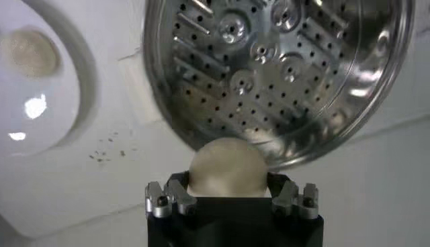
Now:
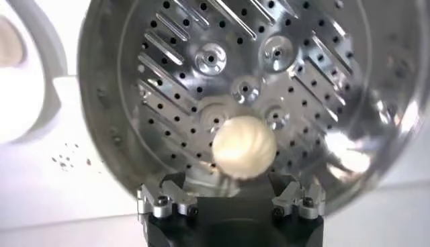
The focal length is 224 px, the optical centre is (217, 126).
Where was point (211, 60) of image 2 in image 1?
[232, 30]
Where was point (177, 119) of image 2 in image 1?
[210, 86]
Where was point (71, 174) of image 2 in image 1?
[108, 168]
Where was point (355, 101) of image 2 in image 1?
[353, 43]
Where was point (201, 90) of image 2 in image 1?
[227, 57]
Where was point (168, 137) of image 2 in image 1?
[204, 104]
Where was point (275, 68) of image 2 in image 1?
[285, 28]
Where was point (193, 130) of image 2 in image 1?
[224, 94]
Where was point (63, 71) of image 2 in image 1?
[91, 72]
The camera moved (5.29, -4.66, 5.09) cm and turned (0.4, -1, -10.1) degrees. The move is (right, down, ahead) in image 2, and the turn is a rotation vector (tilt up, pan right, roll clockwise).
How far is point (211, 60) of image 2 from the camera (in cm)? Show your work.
Match in image 1: (232, 30)
Lens distortion: small
Without the rotation = (232, 30) rotated by (-0.4, 1, 10.1) degrees = (252, 36)
Parallax in x = 252 - 211 = 41 px
Pixels from centre = 252 - 217 = 35 px
Depth = (focal length * move right - pixels from centre * move ahead) / parallax = (224 * 5.29 - 35 * 5.09) / 41 = (1184.96 - 178.15) / 41 = 1006.81 / 41 = 24.6 cm
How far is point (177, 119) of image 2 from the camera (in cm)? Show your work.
Match in image 1: (210, 86)
Lens distortion: small
Without the rotation = (210, 86) rotated by (-0.4, 1, 10.1) degrees = (221, 87)
Parallax in x = 221 - 177 = 44 px
Pixels from centre = 221 - 217 = 4 px
Depth = (focal length * move right - pixels from centre * move ahead) / parallax = (224 * 5.29 - 4 * 5.09) / 44 = (1184.96 - 20.36) / 44 = 1164.6 / 44 = 26.5 cm
